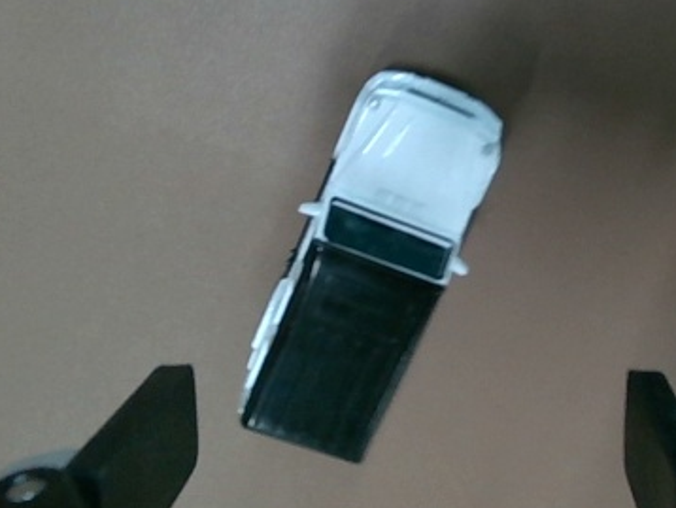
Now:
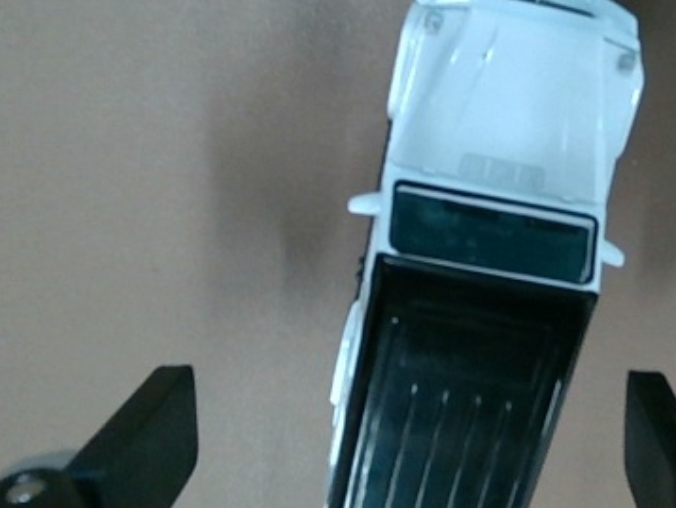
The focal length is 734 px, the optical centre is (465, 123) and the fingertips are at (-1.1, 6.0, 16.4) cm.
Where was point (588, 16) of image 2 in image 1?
[470, 116]
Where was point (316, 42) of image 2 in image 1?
[292, 97]
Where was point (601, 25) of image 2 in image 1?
[476, 124]
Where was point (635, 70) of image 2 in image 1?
[493, 154]
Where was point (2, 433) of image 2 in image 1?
out of view
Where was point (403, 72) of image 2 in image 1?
[349, 130]
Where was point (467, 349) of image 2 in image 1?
[359, 310]
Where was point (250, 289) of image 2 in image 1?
[205, 260]
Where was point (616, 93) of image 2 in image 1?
[478, 167]
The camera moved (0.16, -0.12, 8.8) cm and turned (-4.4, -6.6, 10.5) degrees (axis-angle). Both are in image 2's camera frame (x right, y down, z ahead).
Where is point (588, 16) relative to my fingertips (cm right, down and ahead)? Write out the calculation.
In image 1: (470, 116)
Lens distortion: small
With the camera's turn undone = (470, 116) rotated by (4.4, 6.6, -10.5) degrees = (548, 51)
Parallax in x = 548 - 588 = -40 px
Pixels from centre = 548 - 465 = 83 px
Depth = (focal length * move right - pixels from centre * move ahead) / parallax = (734 * 0.16 - 83 * 8.8) / (-40) = (117.44 - 730.4) / (-40) = -612.96 / (-40) = 15.3 cm
Right of the camera = (x - centre x) * depth / focal length = (588 - 465) * 15.3 / 734 = 2.6 cm
Down from the camera = (y - centre y) * depth / focal length = (16 - 123) * 15.3 / 734 = -2.2 cm
Offset = (right, down, depth) - fingertips = (2.6, -2.2, 15.3) - (-1.1, 6.0, 16.4) = (3.7, -8.2, -1.1) cm
Between the fingers? no
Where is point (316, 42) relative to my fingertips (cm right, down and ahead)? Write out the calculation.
In image 1: (292, 97)
Lens distortion: small
With the camera's turn undone = (292, 97) rotated by (4.4, 6.6, -10.5) degrees = (371, 66)
Parallax in x = 371 - 316 = 55 px
Pixels from centre = 371 - 465 = -94 px
Depth = (focal length * move right - pixels from centre * move ahead) / parallax = (734 * 0.16 - (-94) * 8.8) / 55 = (117.44 - (-827.2)) / 55 = 944.64 / 55 = 17.2 cm
Right of the camera = (x - centre x) * depth / focal length = (316 - 465) * 17.2 / 734 = -3.5 cm
Down from the camera = (y - centre y) * depth / focal length = (42 - 123) * 17.2 / 734 = -1.9 cm
Offset = (right, down, depth) - fingertips = (-3.5, -1.9, 17.2) - (-1.1, 6.0, 16.4) = (-2.4, -7.9, 0.8) cm
Between the fingers? no
